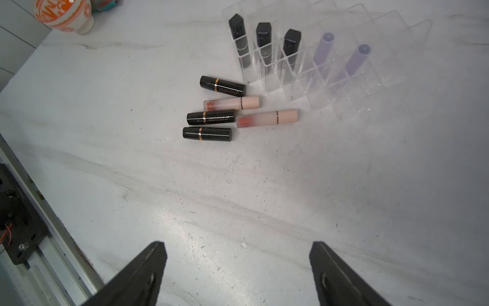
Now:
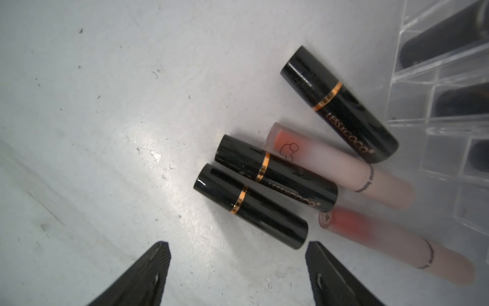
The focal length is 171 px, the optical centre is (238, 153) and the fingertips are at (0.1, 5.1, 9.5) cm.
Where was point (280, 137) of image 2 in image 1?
[207, 104]
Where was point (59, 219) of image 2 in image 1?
[131, 189]
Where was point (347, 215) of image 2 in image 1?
[243, 119]
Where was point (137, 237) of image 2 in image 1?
[167, 178]
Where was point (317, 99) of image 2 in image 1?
[214, 86]
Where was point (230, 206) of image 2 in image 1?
[198, 137]
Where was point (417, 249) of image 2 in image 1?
[272, 117]
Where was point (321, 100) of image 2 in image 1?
[215, 86]
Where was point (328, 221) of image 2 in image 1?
[238, 125]
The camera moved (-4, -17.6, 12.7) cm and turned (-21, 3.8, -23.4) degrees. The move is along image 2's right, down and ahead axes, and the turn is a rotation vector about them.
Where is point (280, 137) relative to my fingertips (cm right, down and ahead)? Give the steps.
Same point in image 1: (207, 104)
Lens distortion: small, but non-square pixels can throw off triangulation
Depth by eye: about 10.5 cm
Right of the camera = (x - centre x) * depth / focal length = (280 - 238) * 10.5 / 171 = 2.6 cm
Down from the camera = (y - centre y) * depth / focal length = (137 - 153) * 10.5 / 171 = -1.0 cm
Offset = (right, down, depth) - fingertips = (2.6, -1.0, 10.5) - (0.1, 5.1, 9.5) = (2.5, -6.1, 1.0) cm
Between the fingers? no
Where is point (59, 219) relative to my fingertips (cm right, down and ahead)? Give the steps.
Same point in image 1: (131, 189)
Lens distortion: small
Corrected for the turn = (131, 189) rotated by (21, -3.8, 23.4) degrees = (117, 75)
Disparity in y = 75 - 219 = -144 px
Pixels from centre = 75 - 153 = -78 px
Depth = (focal length * move down - pixels from centre * move ahead) / disparity = (171 * (-17.6) - (-78) * 12.7) / (-144) = (-3009.6 - (-990.6)) / (-144) = -2019 / (-144) = 14.0 cm
Right of the camera: about -14.6 cm
Down from the camera: about 5.1 cm
Offset = (right, down, depth) - fingertips = (-14.6, 5.1, 14.0) - (0.1, 5.1, 9.5) = (-14.7, 0.0, 4.5) cm
Between the fingers? no
